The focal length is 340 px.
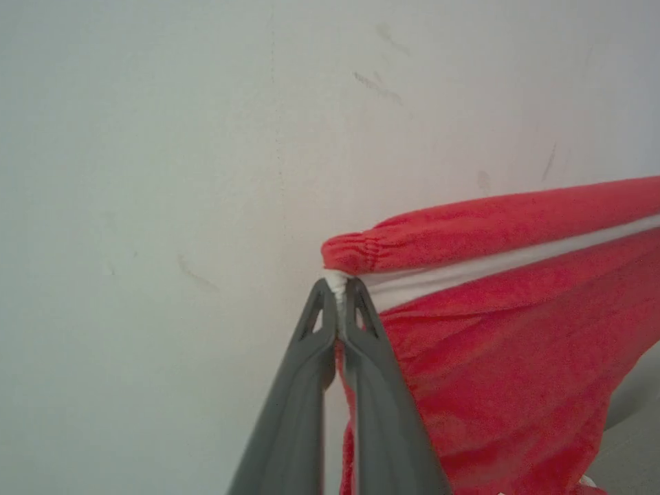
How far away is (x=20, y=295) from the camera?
0.203 metres

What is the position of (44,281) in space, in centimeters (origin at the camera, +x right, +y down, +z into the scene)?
(-17.0, 2.0, 20.4)

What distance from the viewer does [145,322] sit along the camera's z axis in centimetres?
23.1

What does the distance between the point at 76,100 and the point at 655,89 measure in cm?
44.0

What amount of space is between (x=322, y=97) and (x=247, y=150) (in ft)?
0.182

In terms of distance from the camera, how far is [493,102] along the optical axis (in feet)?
0.788

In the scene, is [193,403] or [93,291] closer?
[93,291]

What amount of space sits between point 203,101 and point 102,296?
0.136m

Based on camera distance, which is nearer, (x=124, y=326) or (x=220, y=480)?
(x=124, y=326)

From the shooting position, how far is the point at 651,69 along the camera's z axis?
0.269 meters

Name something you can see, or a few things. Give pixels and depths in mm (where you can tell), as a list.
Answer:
- shorts [518,322]
- gathered waistband [366,248]
- pale wall [84,172]: 189 mm

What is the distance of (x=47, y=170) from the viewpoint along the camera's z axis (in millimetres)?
184

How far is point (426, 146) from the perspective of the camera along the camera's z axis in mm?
239

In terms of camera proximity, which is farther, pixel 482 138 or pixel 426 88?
pixel 482 138

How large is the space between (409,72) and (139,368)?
275mm

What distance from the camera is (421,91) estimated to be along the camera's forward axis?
222 millimetres

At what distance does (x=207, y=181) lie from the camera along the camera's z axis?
208mm

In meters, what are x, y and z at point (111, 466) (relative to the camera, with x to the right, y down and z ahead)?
(-0.180, 0.180, 0.270)
